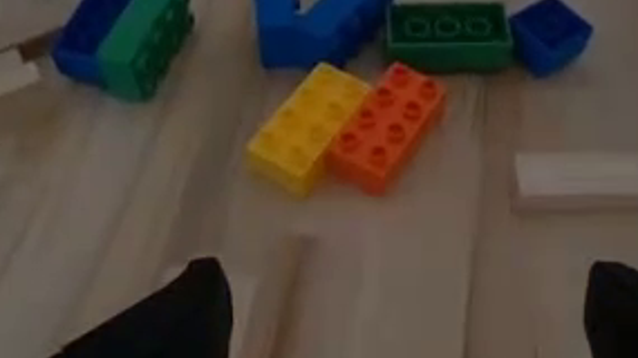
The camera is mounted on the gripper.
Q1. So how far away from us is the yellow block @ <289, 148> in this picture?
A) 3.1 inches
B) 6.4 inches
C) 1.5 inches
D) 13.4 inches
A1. D

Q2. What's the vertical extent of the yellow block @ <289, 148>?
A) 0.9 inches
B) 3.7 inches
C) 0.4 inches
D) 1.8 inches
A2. A

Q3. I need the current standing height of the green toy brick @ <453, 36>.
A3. 0.9 inches

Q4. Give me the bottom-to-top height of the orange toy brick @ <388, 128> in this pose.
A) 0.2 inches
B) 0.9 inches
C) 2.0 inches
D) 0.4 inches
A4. B

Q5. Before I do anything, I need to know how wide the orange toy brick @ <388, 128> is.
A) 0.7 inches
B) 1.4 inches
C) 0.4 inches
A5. B

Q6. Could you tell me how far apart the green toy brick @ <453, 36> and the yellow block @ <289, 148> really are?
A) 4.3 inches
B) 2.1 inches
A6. A

